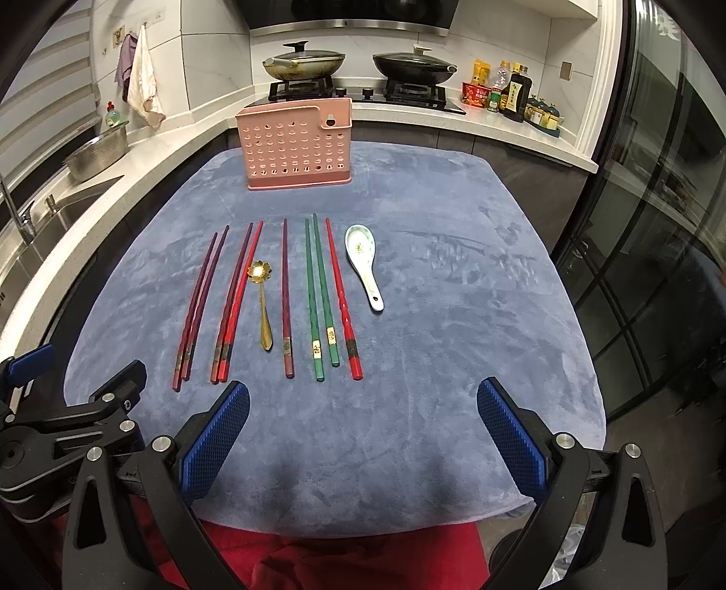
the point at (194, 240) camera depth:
36 cm.
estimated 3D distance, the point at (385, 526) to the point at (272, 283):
27 cm.
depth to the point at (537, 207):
90 cm.
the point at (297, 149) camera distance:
40 cm.
